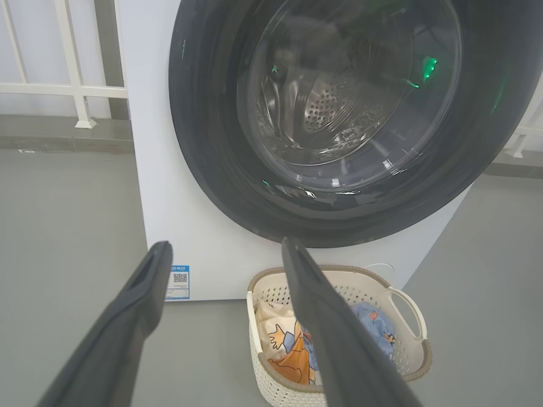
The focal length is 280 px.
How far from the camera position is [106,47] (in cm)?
91.7

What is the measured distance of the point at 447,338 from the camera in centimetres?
64.5

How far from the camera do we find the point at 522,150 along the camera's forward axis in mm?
1545

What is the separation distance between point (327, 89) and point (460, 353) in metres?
0.600

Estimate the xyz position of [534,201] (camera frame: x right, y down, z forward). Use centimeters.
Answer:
(110.3, -0.9, 128.0)

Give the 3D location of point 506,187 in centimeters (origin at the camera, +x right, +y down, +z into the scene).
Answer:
(104.1, -7.0, 135.3)

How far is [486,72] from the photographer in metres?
0.381

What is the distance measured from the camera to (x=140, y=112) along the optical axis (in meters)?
0.342

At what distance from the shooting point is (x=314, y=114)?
44.6 centimetres

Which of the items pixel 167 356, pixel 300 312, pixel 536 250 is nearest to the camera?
pixel 300 312

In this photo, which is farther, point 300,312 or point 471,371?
point 471,371

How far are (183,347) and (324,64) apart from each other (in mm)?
535

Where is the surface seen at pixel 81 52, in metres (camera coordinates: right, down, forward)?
(-0.684, -0.547, 0.910)

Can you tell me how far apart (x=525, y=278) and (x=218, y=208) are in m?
0.913

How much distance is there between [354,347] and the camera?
68 millimetres

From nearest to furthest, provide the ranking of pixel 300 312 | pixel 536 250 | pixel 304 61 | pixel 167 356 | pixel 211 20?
pixel 300 312
pixel 211 20
pixel 304 61
pixel 167 356
pixel 536 250

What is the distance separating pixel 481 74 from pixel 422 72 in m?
0.068

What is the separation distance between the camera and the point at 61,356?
0.448 metres

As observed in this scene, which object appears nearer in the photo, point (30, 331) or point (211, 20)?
point (211, 20)

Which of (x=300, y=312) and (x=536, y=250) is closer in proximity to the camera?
(x=300, y=312)

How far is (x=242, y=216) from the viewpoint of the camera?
43.0 centimetres

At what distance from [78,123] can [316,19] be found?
1102mm

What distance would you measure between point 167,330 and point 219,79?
0.469 m
